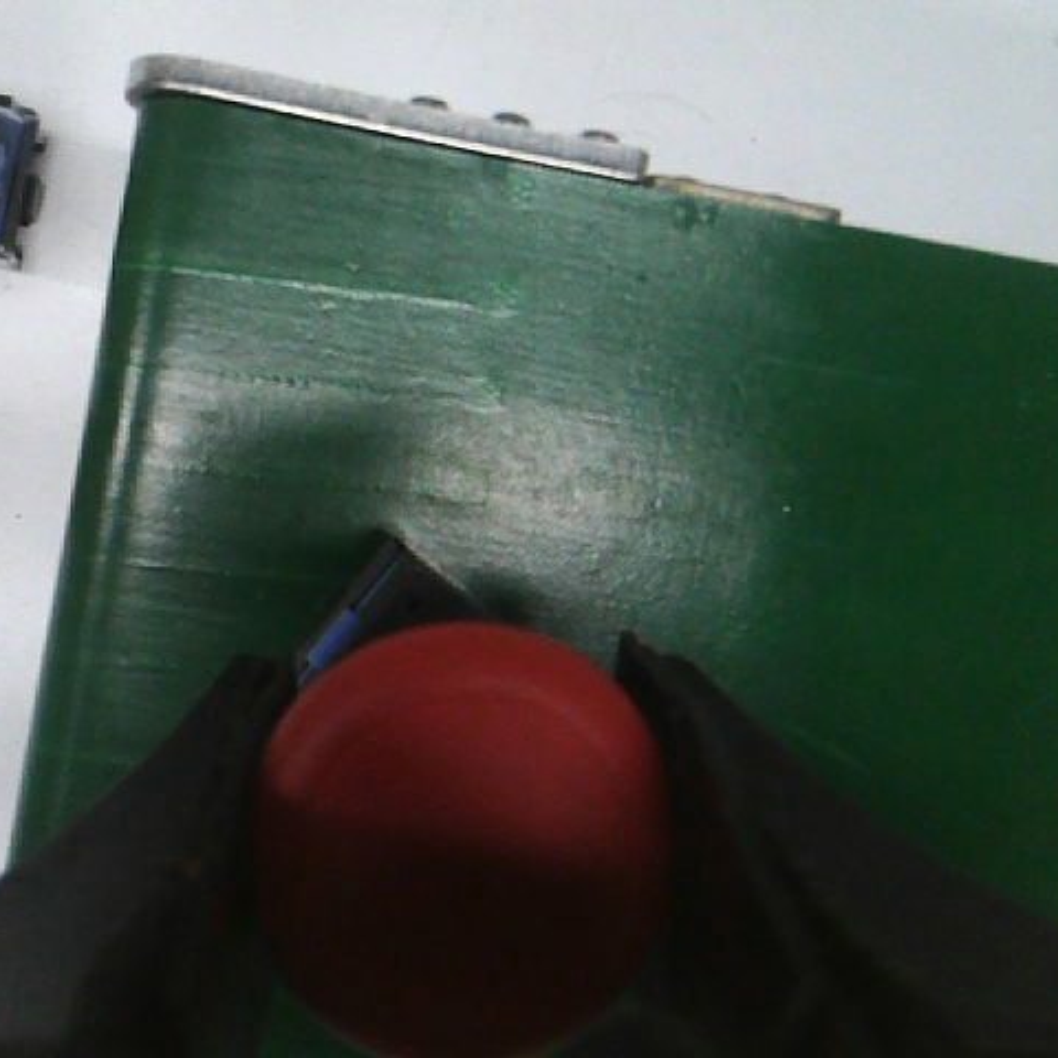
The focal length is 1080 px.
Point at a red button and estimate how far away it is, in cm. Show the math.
Pixel: (463, 803)
Opposite edges: (258, 840), (666, 840)
Apparent size = 666 − 258 = 408 px
Physical size ≈ 3.9 cm
Depth = focal length × physical size / apparent size = 1080 × 3.9 / 408 = 10.3 cm
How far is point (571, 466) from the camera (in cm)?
16.9
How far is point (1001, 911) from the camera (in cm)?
7.3
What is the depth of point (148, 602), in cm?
16.6
